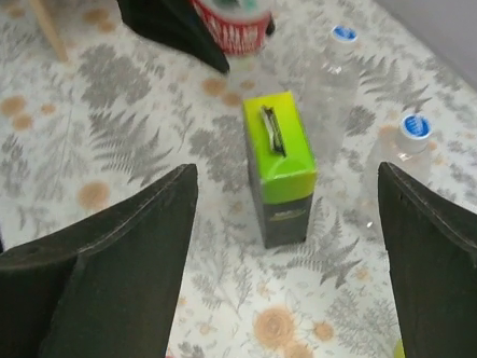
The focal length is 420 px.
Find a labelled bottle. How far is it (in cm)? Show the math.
Position in the image: (332, 77)
Opposite edges: (303, 89), (352, 101)
Size in the image = sqrt((352 - 303)^2 + (101 - 89)^2) = 50 px
Real size ≈ 6.0 cm
Distance = focal length * real size / size in the image = 420 * 6.0 / 50 = 50.4 cm
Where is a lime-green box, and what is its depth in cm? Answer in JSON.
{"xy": [282, 170], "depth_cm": 38.5}
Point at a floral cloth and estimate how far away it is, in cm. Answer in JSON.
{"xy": [76, 135], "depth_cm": 61.2}
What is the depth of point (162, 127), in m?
0.627
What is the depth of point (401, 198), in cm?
11.5
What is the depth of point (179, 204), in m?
0.123
